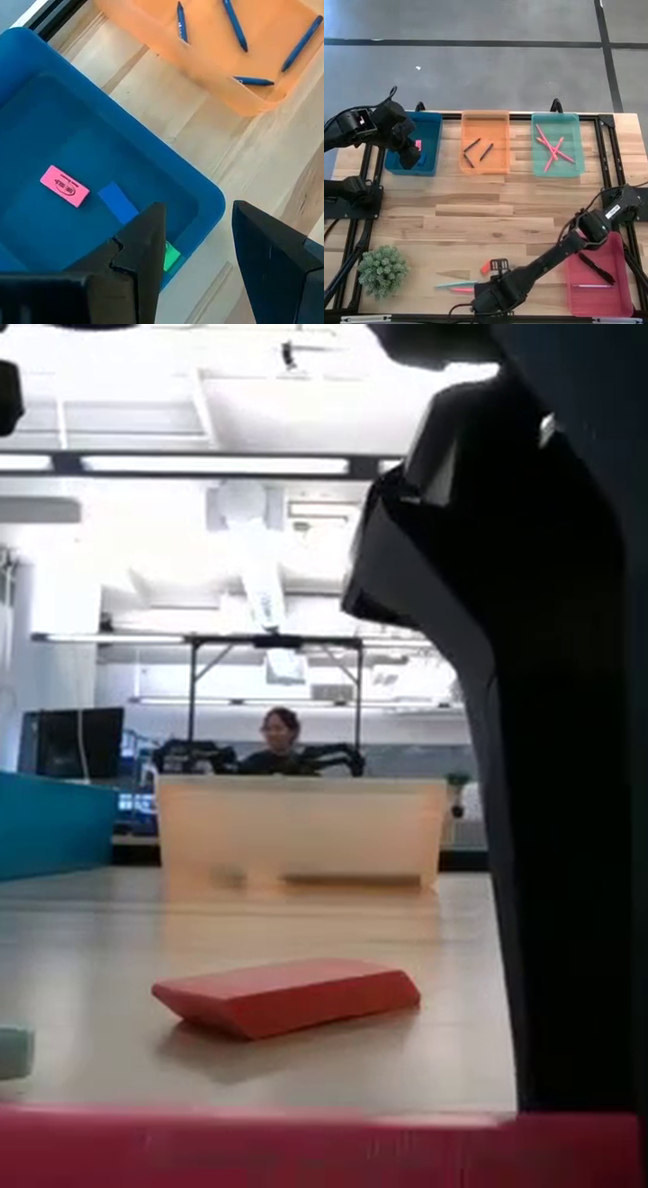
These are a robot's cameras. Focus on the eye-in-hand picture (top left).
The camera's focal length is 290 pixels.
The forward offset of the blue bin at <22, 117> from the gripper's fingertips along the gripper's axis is 21.6 centimetres.
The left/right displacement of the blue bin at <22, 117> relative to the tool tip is 18.0 centimetres to the left.
